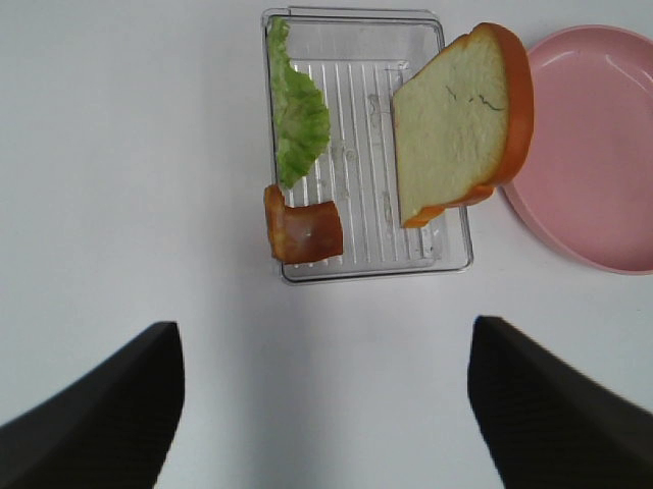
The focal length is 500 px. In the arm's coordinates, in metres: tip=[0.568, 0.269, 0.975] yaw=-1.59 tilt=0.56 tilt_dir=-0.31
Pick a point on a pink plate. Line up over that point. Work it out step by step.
Pink plate: pixel (592, 153)
Where the gripper would land: (254, 324)
Error right in the picture ~ 0.279 m
Error up in the picture ~ 0.147 m
Picture right, in the arm's axes = (cos(yaw), sin(yaw)) = (cos(-1.59), sin(-1.59)) = (-0.019, -1.000)
Picture up, in the arm's axes = (-sin(yaw), cos(yaw)) = (1.000, -0.019)
Move = error right * picture right + error up * picture up = 0.279 * (-0.019, -1.000) + 0.147 * (1.000, -0.019) = (0.142, -0.282) m
Target = tip + move = (0.568, 0.269) + (0.142, -0.282) = (0.710, -0.013) m
Distance to move = sqrt(0.142**2 + (-0.282)**2) = 0.316 m
Lined up to begin with (within 0.02 m)? 0.316 >= 0.02, so no
